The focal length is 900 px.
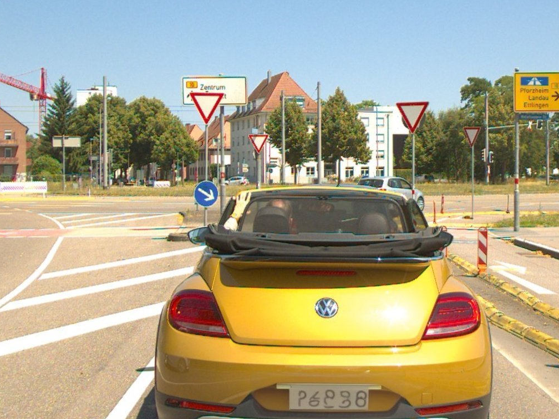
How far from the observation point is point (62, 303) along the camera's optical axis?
1128cm

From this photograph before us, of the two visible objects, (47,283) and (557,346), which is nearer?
(557,346)

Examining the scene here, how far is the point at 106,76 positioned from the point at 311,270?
68632 millimetres

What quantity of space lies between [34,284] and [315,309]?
396 inches

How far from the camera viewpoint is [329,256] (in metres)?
4.66

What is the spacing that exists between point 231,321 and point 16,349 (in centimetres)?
457

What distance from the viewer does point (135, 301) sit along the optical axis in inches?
443

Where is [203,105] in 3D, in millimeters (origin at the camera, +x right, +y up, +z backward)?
(-1792, 2354, -21359)

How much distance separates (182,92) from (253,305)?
2108 cm

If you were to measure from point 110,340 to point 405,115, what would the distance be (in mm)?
14069

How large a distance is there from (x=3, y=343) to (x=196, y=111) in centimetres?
1281

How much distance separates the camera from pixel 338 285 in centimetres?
449

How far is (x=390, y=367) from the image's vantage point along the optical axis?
4147 mm

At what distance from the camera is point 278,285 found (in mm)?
4495

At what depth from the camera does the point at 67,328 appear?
933cm

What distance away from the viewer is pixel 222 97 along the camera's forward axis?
21.4 metres

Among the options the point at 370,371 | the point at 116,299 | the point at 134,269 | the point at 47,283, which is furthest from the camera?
the point at 134,269

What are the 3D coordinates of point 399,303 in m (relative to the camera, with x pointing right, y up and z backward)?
(0.60, -0.45, -4.42)

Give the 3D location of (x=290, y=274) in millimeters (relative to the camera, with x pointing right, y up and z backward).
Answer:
(60, -311, -4549)

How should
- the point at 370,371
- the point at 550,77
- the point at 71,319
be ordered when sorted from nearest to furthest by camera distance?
1. the point at 370,371
2. the point at 71,319
3. the point at 550,77

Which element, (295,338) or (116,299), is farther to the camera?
(116,299)

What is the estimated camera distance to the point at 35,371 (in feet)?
23.8
